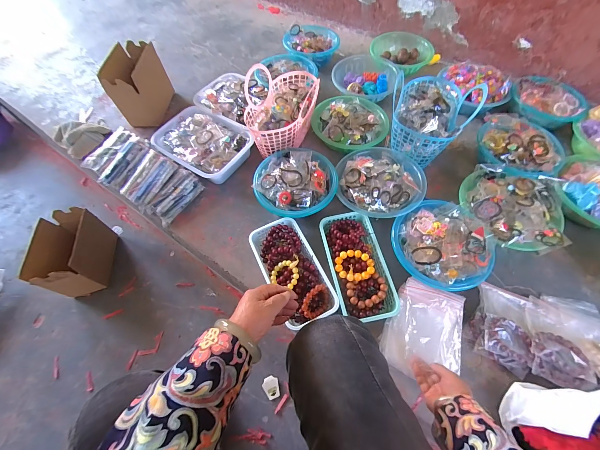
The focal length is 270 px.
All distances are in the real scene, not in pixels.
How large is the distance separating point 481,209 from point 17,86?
1687 millimetres

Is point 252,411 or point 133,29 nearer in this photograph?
point 252,411

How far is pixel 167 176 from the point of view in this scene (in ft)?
2.45

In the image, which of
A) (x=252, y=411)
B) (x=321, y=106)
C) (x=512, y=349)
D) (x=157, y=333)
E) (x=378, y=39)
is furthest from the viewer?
(x=378, y=39)

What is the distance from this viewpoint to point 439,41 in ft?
3.55

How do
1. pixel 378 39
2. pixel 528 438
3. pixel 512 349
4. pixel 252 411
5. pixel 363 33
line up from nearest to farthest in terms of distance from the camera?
pixel 528 438
pixel 512 349
pixel 252 411
pixel 378 39
pixel 363 33

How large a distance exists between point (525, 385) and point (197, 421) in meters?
0.61

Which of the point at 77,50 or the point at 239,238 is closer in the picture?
the point at 239,238

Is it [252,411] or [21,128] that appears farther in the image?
[21,128]

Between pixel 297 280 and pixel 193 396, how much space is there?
0.34 meters

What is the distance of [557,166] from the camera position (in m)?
0.72

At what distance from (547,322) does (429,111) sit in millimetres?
588

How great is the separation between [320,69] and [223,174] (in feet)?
2.15

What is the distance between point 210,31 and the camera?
1259 mm

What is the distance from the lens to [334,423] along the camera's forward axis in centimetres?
33.4

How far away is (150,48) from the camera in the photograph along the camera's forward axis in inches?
34.38

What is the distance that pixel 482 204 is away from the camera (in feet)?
2.20

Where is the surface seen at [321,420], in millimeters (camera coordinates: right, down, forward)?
(28, 255, 347)

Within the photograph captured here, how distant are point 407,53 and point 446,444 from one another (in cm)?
122.9

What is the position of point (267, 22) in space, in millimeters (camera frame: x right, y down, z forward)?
(-160, -996, 1310)

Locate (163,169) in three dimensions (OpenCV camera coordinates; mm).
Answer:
(-379, -153, 736)

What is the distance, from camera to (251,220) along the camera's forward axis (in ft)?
2.46

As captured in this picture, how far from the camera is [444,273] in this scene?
1.948ft
